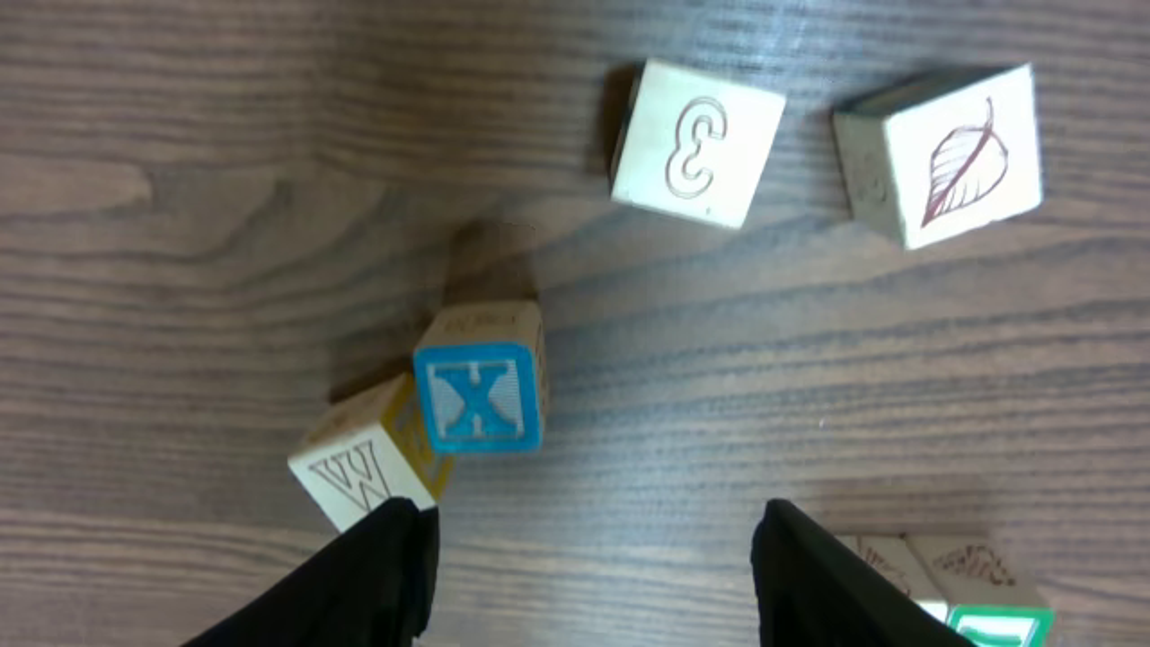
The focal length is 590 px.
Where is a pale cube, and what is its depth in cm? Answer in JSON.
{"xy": [480, 365], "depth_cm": 14.3}
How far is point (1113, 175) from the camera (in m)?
0.153
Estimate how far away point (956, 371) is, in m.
0.175
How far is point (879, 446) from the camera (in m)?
0.186
